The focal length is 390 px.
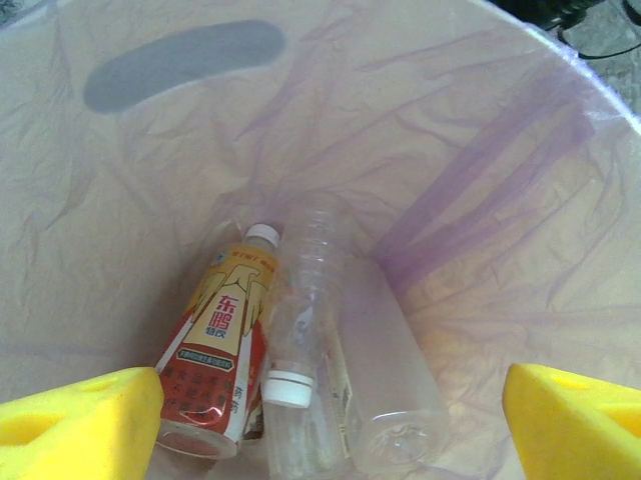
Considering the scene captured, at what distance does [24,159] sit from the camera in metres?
0.144

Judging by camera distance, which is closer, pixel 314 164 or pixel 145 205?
pixel 145 205

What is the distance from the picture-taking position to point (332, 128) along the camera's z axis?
0.748 ft

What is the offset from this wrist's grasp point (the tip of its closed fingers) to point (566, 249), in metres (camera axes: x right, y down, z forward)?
(0.107, -0.031, 0.082)

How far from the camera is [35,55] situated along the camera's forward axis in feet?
0.419

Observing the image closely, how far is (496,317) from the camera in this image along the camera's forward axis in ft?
0.756

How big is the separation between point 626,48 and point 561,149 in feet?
1.901

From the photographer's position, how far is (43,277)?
178 millimetres

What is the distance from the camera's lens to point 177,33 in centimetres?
15.7

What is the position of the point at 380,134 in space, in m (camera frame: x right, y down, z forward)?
(0.031, -0.061, 0.224)

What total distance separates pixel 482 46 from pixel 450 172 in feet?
0.248

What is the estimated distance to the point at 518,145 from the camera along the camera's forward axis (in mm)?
176

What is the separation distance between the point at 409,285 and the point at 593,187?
0.626ft

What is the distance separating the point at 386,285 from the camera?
338 mm

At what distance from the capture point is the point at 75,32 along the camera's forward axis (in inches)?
5.23

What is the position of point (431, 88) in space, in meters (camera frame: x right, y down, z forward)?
(0.050, -0.071, 0.183)

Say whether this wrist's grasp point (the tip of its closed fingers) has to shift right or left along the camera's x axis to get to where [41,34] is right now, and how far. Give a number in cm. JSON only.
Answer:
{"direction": "left", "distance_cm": 9.3}

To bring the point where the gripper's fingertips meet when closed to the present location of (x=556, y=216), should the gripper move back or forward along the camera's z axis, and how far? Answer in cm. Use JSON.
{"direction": "forward", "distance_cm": 8.3}

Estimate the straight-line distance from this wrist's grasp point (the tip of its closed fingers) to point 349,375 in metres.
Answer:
0.171

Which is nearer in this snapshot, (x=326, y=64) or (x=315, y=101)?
(x=326, y=64)

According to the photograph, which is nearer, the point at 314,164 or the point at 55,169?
the point at 55,169

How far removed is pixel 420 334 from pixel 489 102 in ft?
0.684

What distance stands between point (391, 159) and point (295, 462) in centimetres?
24.9

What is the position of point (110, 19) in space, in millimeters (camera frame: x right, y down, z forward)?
(-76, -79, 138)

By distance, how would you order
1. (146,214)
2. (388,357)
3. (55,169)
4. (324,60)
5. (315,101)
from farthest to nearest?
1. (388,357)
2. (146,214)
3. (315,101)
4. (324,60)
5. (55,169)

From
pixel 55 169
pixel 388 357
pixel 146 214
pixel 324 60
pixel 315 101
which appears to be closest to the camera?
pixel 55 169

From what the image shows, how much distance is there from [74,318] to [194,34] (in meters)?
0.155
